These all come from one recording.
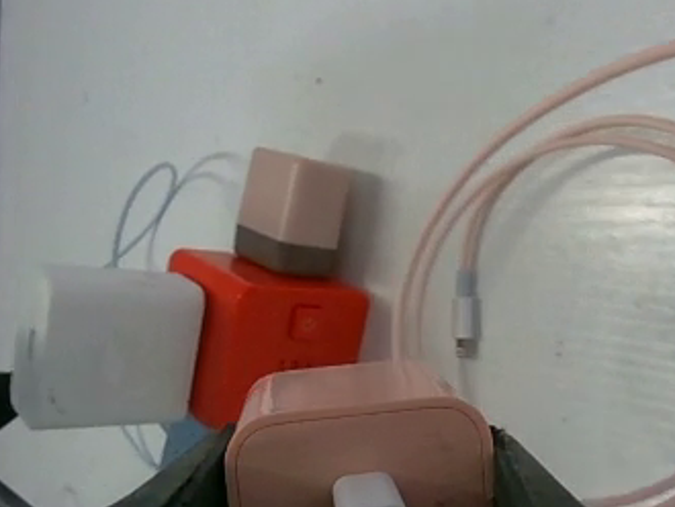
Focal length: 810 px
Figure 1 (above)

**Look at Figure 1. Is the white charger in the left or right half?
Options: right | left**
left

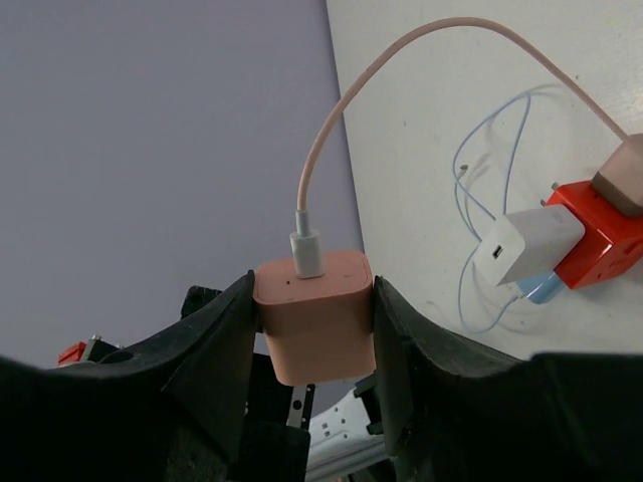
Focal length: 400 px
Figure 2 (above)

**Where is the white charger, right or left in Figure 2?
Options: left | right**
right

